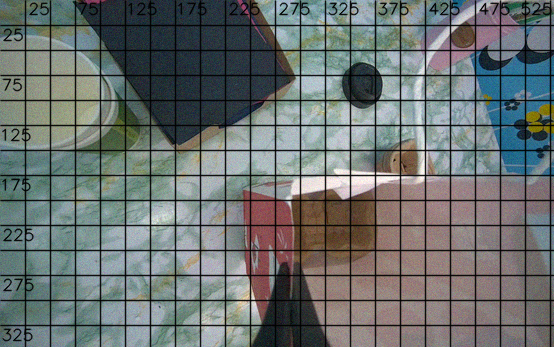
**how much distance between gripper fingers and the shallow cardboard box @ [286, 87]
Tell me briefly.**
The gap is 0.289 meters.

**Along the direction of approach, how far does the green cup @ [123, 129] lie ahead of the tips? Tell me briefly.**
0.151 meters or so.

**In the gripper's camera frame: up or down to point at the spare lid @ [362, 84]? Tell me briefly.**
That's a move up.

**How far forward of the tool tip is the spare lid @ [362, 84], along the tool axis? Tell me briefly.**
Looks like 0.364 meters.

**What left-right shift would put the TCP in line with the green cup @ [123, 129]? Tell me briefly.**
For the green cup @ [123, 129]: 0.186 meters to the left.

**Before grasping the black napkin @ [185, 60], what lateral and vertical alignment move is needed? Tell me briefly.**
0.141 meters to the left and 0.086 meters up, roughly.

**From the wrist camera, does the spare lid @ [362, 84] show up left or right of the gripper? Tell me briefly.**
Right, as far as I can tell.

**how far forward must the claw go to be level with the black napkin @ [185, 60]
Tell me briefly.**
0.241 meters or so.

